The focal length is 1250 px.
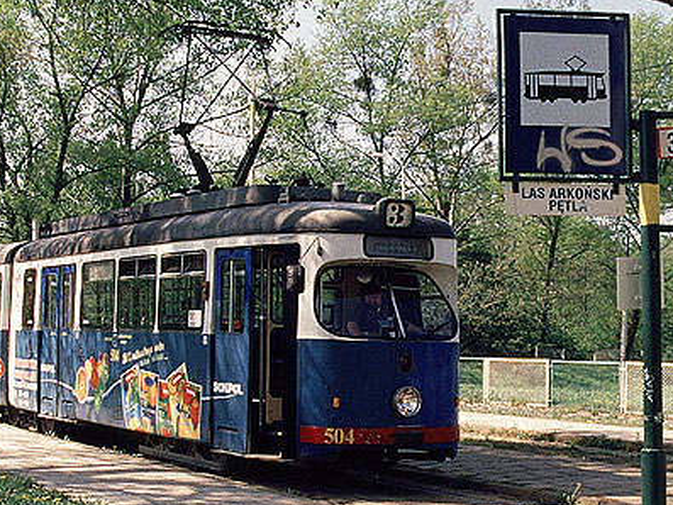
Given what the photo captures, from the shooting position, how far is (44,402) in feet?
69.5

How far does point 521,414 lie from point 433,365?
1436cm

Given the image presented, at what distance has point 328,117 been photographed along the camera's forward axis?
5006cm

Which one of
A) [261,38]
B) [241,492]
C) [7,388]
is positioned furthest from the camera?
[7,388]

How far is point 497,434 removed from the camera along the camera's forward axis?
23.6 metres

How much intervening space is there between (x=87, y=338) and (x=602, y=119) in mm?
12474

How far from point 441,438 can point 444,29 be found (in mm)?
37326

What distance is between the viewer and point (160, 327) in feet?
55.7

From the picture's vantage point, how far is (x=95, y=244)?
19338 millimetres

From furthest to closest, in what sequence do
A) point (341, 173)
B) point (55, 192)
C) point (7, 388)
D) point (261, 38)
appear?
point (341, 173)
point (55, 192)
point (7, 388)
point (261, 38)

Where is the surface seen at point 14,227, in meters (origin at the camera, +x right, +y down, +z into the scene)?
(-10.61, -0.83, 40.51)

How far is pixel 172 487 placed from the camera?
14.4 meters

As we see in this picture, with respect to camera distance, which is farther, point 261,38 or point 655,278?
point 261,38

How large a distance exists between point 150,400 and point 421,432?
4.28 meters

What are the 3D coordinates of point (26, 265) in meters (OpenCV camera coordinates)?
(-5.61, 0.22, 22.24)

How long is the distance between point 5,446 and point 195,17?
706cm

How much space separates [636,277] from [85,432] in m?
10.8

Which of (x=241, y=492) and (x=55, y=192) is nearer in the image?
(x=241, y=492)

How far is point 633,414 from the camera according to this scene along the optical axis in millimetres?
27421

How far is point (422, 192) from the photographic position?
160 feet

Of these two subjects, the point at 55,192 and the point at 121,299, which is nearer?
the point at 121,299

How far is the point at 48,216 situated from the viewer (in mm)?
38937

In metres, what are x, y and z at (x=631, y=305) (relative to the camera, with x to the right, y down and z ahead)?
(5.03, 0.93, 22.27)
